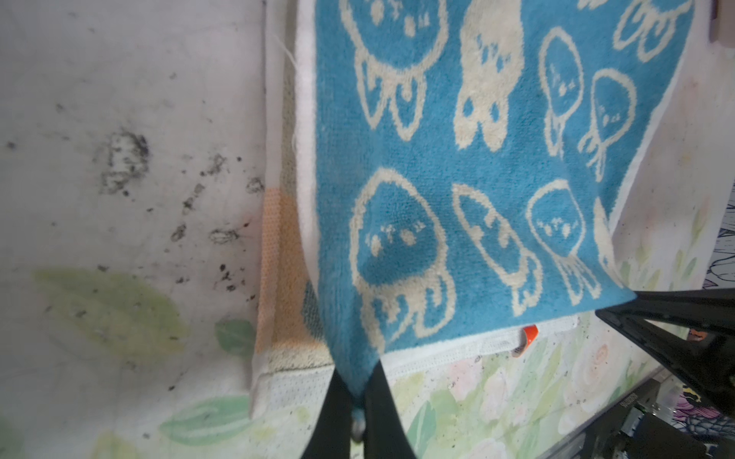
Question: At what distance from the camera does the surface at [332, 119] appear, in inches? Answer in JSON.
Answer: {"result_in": 3.7}

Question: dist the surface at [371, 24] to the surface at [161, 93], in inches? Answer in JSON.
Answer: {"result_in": 2.9}

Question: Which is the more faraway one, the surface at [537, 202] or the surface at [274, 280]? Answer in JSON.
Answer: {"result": "surface at [537, 202]"}

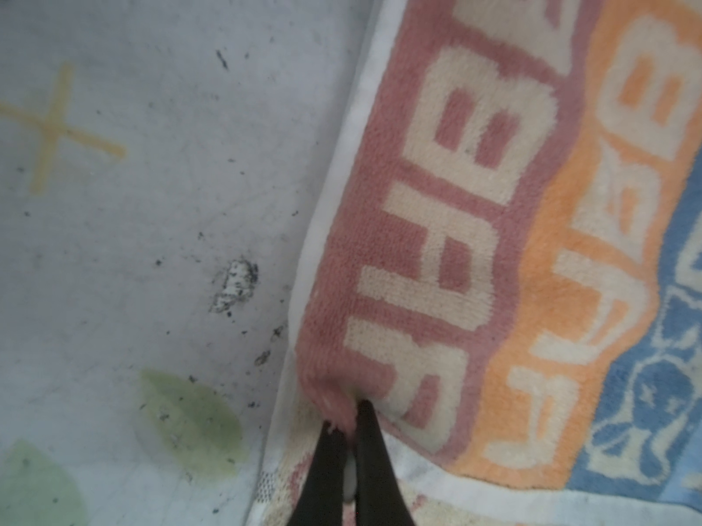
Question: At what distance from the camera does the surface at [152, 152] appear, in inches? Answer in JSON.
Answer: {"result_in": 3.2}

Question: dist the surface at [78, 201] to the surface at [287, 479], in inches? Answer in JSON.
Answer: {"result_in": 4.1}

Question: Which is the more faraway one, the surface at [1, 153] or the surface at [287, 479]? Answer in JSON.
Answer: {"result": "surface at [287, 479]"}

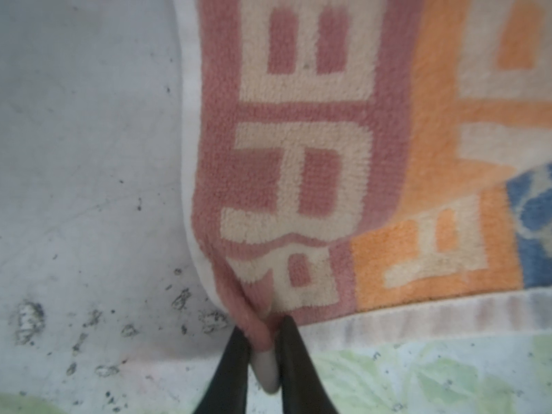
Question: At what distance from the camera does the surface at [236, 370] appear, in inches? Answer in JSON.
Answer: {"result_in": 2.7}

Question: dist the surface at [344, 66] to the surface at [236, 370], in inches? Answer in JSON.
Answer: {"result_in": 3.5}

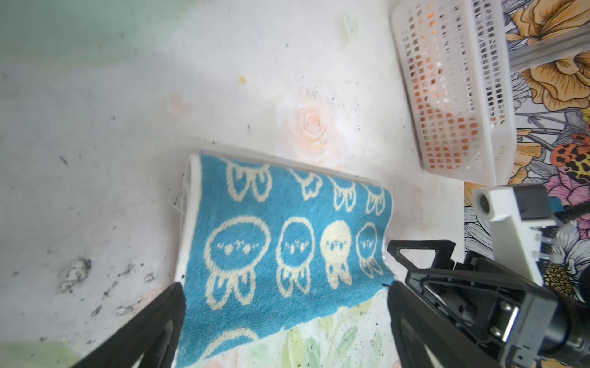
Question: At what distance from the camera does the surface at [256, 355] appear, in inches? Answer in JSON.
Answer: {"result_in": 7.1}

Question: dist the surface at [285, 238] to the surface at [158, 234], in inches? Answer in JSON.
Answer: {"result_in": 3.8}

